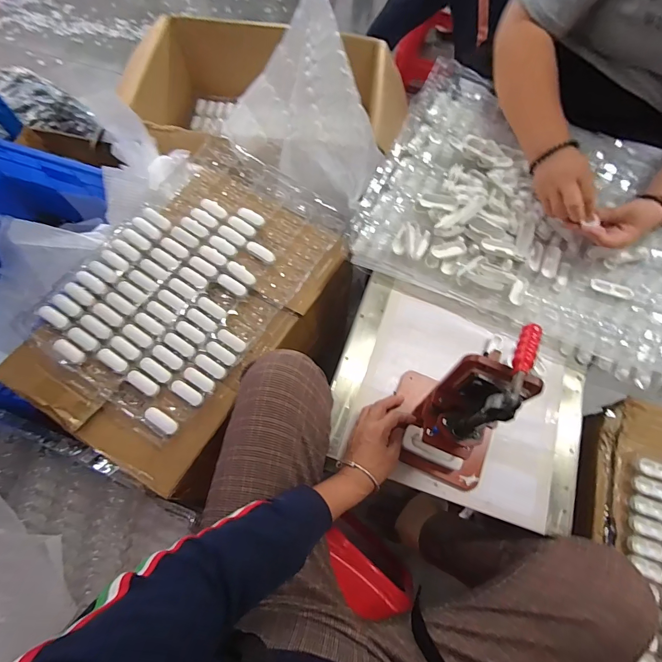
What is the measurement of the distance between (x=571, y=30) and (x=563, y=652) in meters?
0.93

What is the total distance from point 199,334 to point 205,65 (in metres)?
1.04

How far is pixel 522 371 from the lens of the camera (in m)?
0.33

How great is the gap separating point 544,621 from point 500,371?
1.041ft

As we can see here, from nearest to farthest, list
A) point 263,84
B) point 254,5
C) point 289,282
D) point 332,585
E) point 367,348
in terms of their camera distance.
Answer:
point 332,585
point 367,348
point 289,282
point 263,84
point 254,5

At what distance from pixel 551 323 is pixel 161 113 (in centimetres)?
118.5

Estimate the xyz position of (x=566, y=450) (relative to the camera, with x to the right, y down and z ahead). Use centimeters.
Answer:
(36.9, 18.7, 56.0)

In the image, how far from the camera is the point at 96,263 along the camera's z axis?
2.541ft

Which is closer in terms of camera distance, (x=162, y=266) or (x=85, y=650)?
(x=85, y=650)

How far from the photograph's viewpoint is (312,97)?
2.583 ft

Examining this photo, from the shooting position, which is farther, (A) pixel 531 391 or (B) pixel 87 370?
(B) pixel 87 370

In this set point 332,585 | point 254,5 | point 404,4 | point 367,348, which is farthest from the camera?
point 254,5

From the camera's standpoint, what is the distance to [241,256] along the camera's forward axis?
30.97 inches

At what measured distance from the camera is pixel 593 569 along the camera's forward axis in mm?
435

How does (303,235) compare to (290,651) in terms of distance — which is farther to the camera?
(303,235)

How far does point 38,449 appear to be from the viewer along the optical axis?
671 millimetres

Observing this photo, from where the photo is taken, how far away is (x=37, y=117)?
1.18 metres

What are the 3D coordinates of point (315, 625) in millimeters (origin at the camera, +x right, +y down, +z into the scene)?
(-16, 313, 380)

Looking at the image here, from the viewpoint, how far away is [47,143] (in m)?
1.22

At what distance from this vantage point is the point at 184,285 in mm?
756

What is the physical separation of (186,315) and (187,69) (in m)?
0.95

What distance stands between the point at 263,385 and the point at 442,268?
0.37 m

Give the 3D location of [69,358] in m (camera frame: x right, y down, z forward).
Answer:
(-0.466, 0.052, 0.684)
